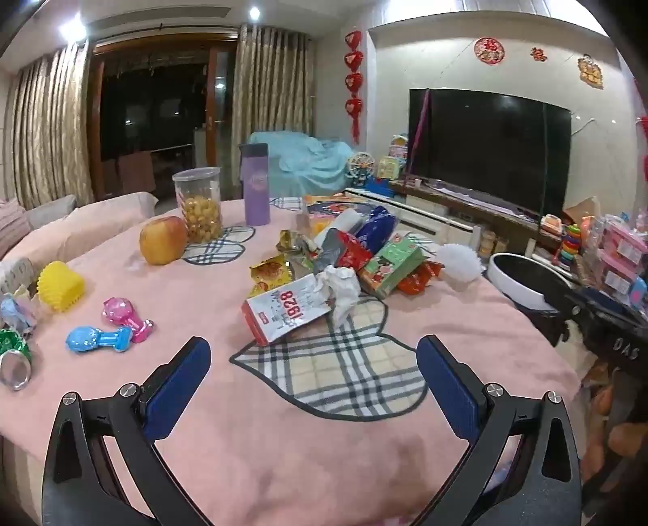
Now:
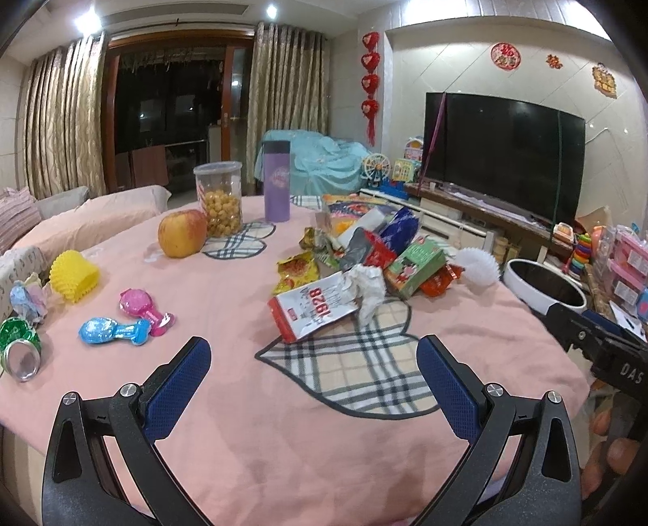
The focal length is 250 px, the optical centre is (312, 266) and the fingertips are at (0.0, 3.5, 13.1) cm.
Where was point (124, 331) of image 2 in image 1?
[107, 339]
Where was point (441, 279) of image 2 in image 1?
[419, 277]
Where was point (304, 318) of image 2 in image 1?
[275, 321]
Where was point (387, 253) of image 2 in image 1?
[363, 253]
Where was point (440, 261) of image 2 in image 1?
[417, 259]
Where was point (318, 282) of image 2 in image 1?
[289, 284]
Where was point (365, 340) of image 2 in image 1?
[339, 341]
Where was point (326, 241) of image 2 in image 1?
[302, 243]
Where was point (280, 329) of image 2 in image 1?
[253, 333]
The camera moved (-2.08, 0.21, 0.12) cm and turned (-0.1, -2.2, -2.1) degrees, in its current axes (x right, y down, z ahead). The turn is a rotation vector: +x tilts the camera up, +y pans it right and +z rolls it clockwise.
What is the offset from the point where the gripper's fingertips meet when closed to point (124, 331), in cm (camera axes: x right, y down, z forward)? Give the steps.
Same point in image 1: (107, 339)
Lens distortion: too large to triangulate
Depth by eye ≈ 21.4 cm
Right of the camera ≈ -21.0 cm
Down from the camera ≈ 7.3 cm
Offset = (right, down, depth) − fingertips = (-21.0, 7.3, 21.4) − (0.0, 3.5, 13.1) = (-21.0, 3.8, 8.3) cm
Between the fingers? no
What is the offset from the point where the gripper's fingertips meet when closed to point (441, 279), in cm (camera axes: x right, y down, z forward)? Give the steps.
Same point in image 1: (419, 277)
Lens distortion: too large to triangulate
Depth by eye ≈ 32.4 cm
Right of the camera ≈ 18.5 cm
Down from the camera ≈ 1.9 cm
Offset = (right, down, depth) − fingertips = (18.5, 1.9, 32.4) − (0.0, 3.5, 13.1) = (18.5, -1.6, 19.3) cm
Between the fingers? no
